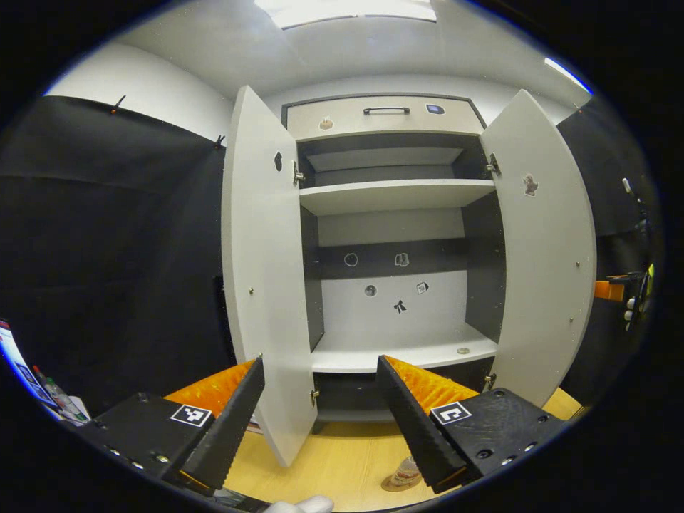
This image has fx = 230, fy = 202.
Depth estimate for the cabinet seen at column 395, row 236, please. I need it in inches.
27.2 inches
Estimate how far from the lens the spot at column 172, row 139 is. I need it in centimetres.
66.4 centimetres
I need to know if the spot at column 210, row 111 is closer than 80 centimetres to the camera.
nope
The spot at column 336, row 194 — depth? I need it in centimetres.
48.8 centimetres
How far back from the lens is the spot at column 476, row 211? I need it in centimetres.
56.3 centimetres
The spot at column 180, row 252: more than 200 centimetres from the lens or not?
nope
